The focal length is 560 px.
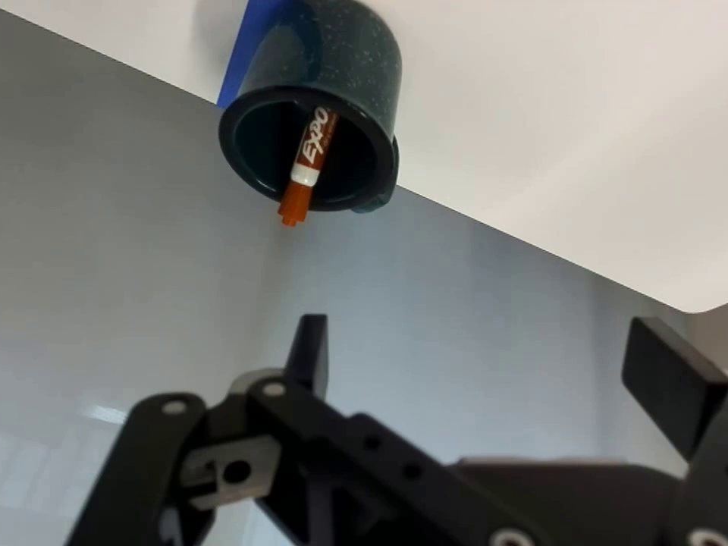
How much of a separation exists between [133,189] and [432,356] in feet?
2.264

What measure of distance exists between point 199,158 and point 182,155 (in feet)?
0.111

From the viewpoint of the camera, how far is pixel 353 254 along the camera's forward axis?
1207mm

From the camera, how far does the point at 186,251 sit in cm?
105.6

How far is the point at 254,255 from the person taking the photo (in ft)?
3.650

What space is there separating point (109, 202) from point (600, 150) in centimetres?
89.4

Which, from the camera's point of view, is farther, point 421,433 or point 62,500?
point 421,433

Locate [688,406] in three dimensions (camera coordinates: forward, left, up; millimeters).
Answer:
(128, -75, -31)

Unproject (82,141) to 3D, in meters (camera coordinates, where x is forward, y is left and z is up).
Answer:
(1.042, 0.523, 0.245)

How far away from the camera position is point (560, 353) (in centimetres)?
135.5

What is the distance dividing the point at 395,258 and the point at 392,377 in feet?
0.878

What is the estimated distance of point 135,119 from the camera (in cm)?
110.3

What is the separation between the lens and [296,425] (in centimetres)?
10.2

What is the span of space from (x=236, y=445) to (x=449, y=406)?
3.668ft

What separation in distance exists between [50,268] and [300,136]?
0.754m

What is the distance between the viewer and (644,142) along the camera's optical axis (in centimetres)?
39.0

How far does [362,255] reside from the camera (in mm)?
1218

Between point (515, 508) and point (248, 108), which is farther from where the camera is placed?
point (248, 108)

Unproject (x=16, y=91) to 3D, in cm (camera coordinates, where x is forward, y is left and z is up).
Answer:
(102.1, 63.2, 33.0)

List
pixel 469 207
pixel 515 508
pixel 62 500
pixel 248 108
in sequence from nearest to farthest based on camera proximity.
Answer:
pixel 515 508 < pixel 248 108 < pixel 469 207 < pixel 62 500

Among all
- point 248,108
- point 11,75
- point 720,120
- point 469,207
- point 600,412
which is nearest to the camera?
point 248,108

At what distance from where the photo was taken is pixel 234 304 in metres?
1.061

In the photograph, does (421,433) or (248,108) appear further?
(421,433)
